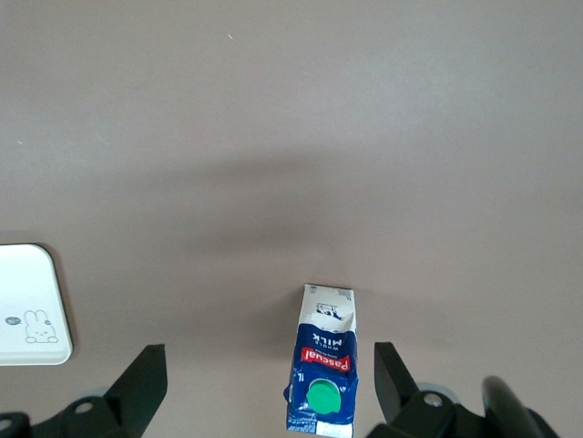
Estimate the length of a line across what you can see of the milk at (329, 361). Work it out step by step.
Actual size ≈ 6.9 cm
Endpoints: (293, 357), (356, 364)
Apparent size = sqrt((356 - 293)^2 + (364 - 357)^2) = 63 px
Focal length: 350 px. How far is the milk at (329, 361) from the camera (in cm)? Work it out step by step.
Distance = focal length * actual size / apparent size = 350 * 6.9 / 63 = 38.3 cm
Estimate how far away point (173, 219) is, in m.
0.539
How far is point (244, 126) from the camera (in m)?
0.495
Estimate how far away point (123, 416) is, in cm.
11.3
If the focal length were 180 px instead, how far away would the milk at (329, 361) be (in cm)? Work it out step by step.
Distance = focal length * actual size / apparent size = 180 * 6.9 / 63 = 19.7 cm
